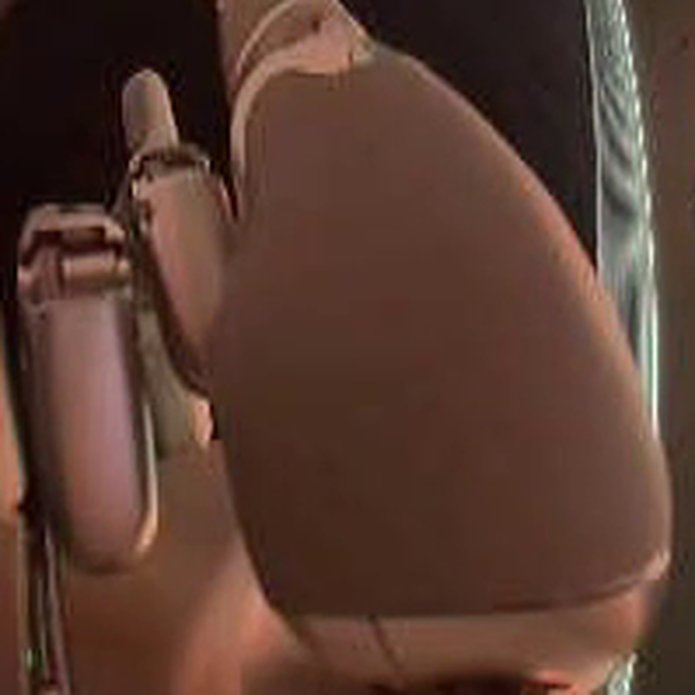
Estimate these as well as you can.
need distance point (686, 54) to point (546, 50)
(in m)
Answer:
0.66
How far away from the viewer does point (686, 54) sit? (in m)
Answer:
1.55
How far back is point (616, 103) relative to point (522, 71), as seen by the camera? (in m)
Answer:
0.32
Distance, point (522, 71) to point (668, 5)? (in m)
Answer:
1.04
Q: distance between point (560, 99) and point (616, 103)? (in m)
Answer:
0.38
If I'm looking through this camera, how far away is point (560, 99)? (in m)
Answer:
1.64
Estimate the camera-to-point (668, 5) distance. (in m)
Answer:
1.67
